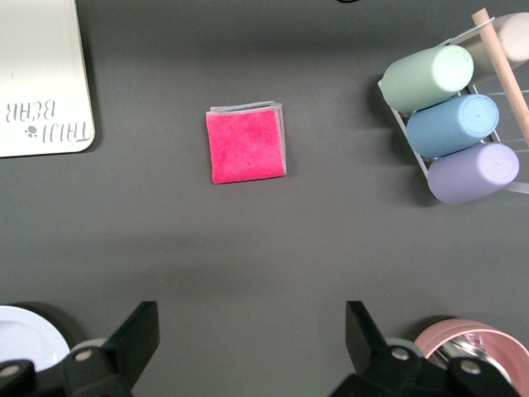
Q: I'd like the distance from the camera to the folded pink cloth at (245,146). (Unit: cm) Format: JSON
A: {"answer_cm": 51.0}
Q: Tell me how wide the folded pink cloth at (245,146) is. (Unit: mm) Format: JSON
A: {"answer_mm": 120}
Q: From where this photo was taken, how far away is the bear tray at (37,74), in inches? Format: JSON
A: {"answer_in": 19.9}
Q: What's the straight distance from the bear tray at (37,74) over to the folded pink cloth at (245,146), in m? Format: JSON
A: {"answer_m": 0.351}
